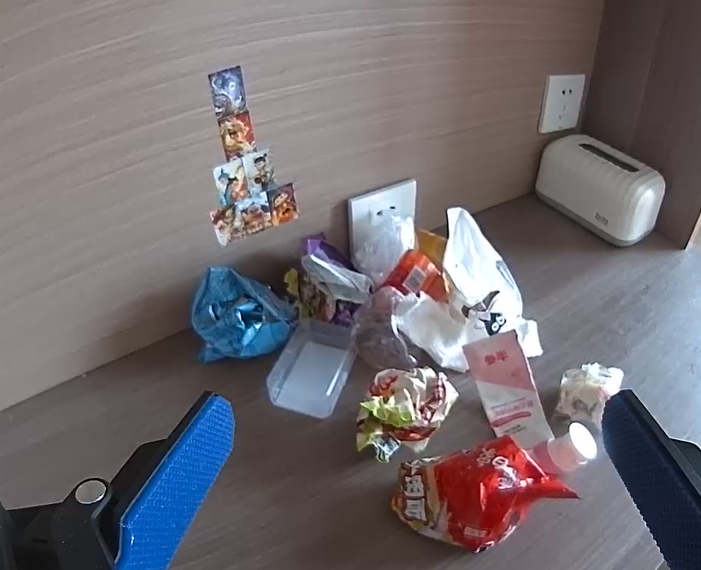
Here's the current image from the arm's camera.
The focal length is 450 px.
The actual distance between the white plastic bag at (476, 298) and the cream toaster-shaped box at (600, 188) is close to 28.5 centimetres.
The distance between the camera and the blue bag at (237, 316) comes out to 36.6 centimetres.
Looking through the camera, the spot at pixel (133, 225) is about 35.9 centimetres away.
The scene depth at the cream toaster-shaped box at (600, 188) is 50.2 centimetres.
Going straight from the white tissue wad at (586, 389) to the spot at pixel (571, 446) covers 6.5 centimetres.
Going straight from the red snack bag at (472, 499) to the crumpled colourful wrapper at (406, 404) covers 7.9 centimetres.
The pink-and-white pouch at (505, 382) lies at roughly 36.1 centimetres from the camera.
The distance from the camera to the white plastic bag at (476, 298) is 36.7 centimetres.
